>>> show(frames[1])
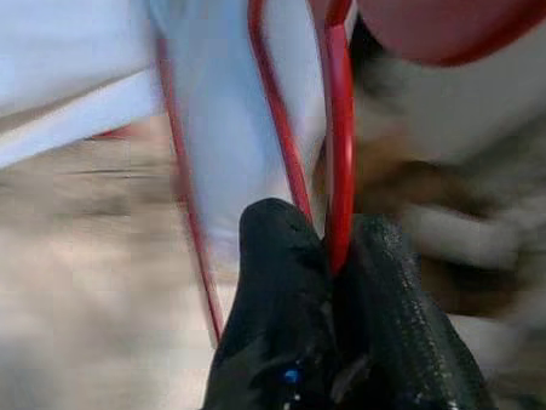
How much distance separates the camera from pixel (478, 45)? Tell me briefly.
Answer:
5.4 cm.
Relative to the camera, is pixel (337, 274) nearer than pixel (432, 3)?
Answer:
no
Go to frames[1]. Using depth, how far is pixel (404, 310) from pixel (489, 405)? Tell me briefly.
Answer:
About 1.5 cm apart.
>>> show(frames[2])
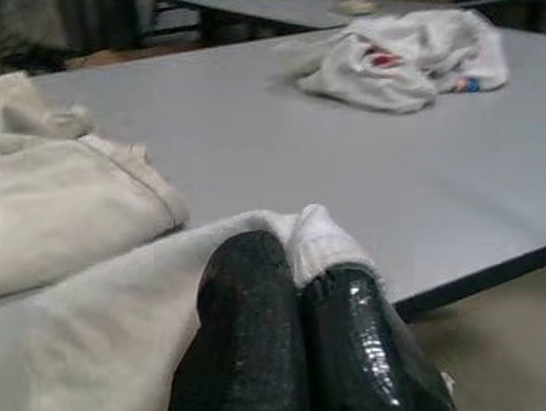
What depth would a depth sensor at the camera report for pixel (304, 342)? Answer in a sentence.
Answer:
It's roughly 6.9 cm from the lens.
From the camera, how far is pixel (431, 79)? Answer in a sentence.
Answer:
I'd say 61.1 cm.
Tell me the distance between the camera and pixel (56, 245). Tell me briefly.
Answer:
Estimated at 32.7 cm.
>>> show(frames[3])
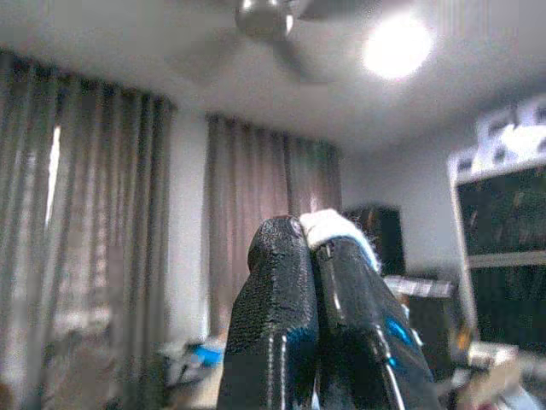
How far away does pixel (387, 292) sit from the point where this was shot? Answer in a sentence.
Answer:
I'd say 7.0 cm.
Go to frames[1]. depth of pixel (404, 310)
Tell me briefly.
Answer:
Depth: 6.6 cm.
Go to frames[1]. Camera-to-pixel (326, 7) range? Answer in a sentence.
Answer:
It's about 7.4 cm away.
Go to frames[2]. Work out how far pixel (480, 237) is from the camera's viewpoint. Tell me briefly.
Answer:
Around 35.4 cm.
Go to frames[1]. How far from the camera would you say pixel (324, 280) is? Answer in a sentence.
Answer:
The depth is 7.3 cm.
